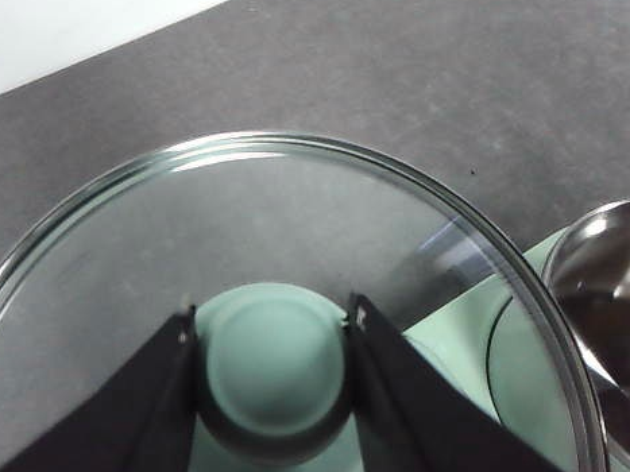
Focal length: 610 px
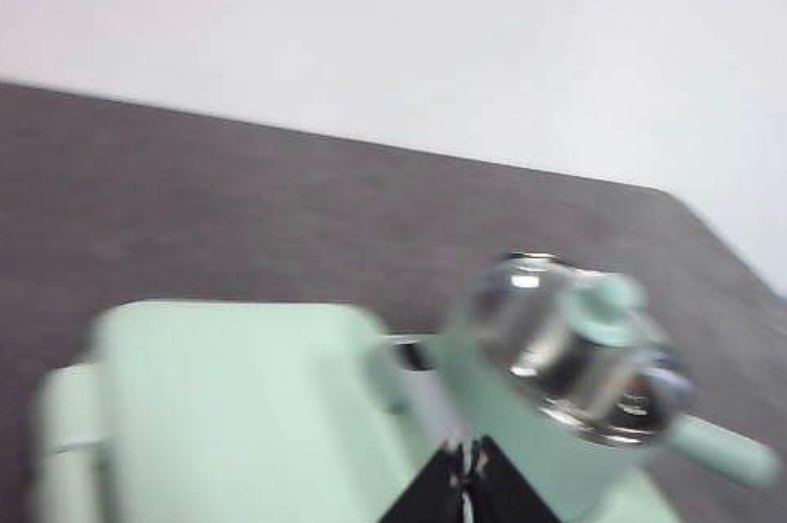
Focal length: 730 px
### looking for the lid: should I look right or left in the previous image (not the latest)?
left

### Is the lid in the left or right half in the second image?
right

